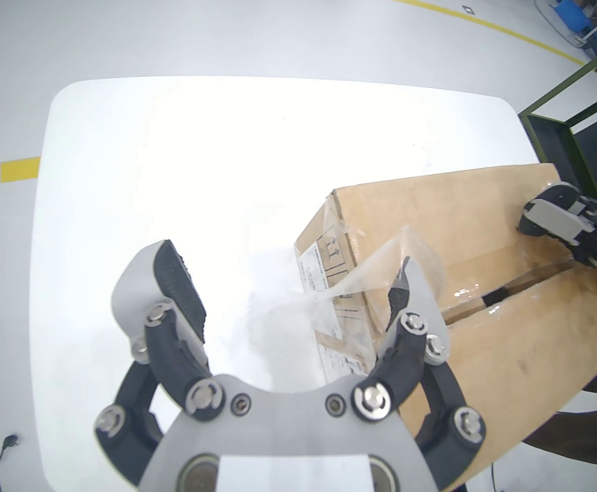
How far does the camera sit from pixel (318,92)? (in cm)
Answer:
40.9
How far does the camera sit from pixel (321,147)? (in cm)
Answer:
38.2
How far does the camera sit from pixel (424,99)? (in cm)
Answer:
46.2
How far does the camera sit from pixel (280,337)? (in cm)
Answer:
30.0
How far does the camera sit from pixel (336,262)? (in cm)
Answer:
19.5
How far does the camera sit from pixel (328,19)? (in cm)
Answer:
138.8
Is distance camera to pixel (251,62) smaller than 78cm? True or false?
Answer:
False
